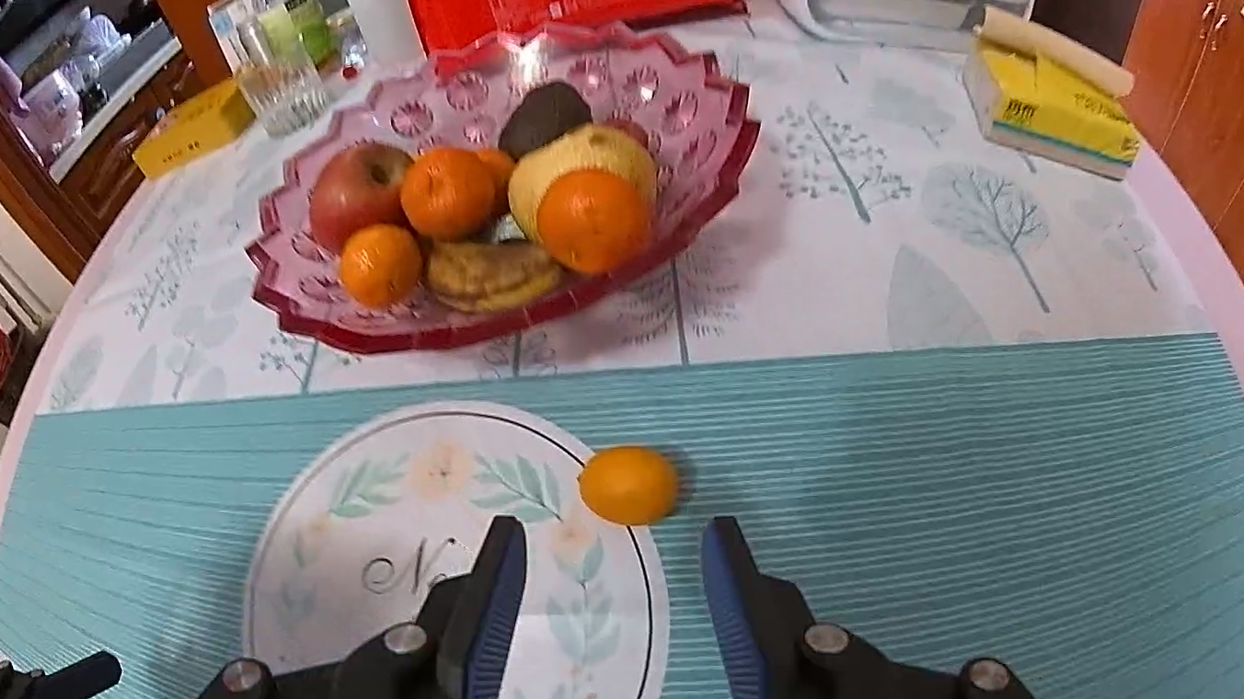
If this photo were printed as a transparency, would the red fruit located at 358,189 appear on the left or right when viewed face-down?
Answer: right
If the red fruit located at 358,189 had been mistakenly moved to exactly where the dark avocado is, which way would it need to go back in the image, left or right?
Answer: left
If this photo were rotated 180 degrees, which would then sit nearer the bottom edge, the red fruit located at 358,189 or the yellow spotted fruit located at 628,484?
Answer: the red fruit
